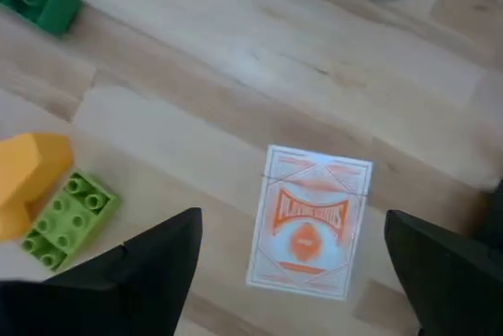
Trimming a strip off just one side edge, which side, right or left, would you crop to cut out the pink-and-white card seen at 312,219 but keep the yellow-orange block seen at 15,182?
right
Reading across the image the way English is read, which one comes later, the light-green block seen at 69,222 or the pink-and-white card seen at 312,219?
the pink-and-white card
